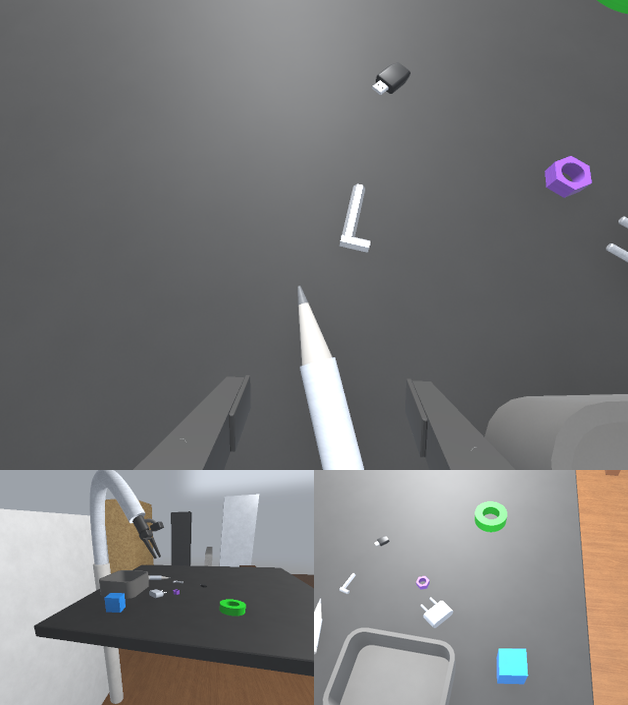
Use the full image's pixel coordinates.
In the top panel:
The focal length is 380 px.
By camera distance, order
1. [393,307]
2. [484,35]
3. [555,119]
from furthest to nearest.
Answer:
[484,35]
[555,119]
[393,307]

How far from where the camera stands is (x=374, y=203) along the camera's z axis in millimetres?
214

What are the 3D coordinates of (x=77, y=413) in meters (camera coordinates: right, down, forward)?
(-0.109, 0.083, 0.173)

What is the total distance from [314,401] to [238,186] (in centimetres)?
12.3

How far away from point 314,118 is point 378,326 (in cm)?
13.2

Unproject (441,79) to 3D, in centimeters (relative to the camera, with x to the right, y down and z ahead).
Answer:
(8.4, -10.2, 24.8)

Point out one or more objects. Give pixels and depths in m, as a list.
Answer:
- hex key (353, 223): 0.203 m
- plug (391, 79): 0.238 m
- marker (330, 415): 0.158 m
- nut (571, 169): 0.218 m

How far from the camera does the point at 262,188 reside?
21.7 centimetres

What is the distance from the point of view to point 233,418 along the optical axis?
0.258 feet

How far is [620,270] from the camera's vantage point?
20.0 cm

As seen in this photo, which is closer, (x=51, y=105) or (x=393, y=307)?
(x=393, y=307)

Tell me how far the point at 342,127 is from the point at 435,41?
9.8cm

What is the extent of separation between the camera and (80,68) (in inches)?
9.79

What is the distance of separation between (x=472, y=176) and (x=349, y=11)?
15.0 cm

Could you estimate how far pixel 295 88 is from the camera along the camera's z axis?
0.244 metres

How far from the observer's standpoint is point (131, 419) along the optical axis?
0.173m

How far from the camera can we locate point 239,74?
248 millimetres

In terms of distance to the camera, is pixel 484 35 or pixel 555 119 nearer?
pixel 555 119
